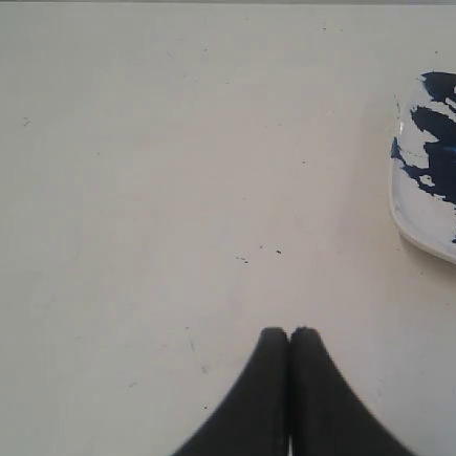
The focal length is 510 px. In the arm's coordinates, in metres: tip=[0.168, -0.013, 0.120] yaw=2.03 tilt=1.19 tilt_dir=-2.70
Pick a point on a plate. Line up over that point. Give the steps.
Plate: pixel (417, 214)
Going straight down, the gripper lands: below the image
Error right in the image ≈ 0.090 m
Error up in the image ≈ 0.189 m
Image right, in the arm's axes = (cos(yaw), sin(yaw)) = (cos(2.03), sin(2.03)) = (-0.443, 0.896)
Image up, in the arm's axes = (-sin(yaw), cos(yaw)) = (-0.896, -0.443)
Move = error right · image right + error up · image up = 0.090 · (-0.443, 0.896) + 0.189 · (-0.896, -0.443) = (-0.209, -0.003) m
Goal = tip + move = (0.168, -0.013) + (-0.209, -0.003) = (-0.041, -0.016) m
Length of the move = √((-0.209)² + (-0.003)²) = 0.209 m
Already lined up (within 0.02 m)? 0.209 ≥ 0.02, so no
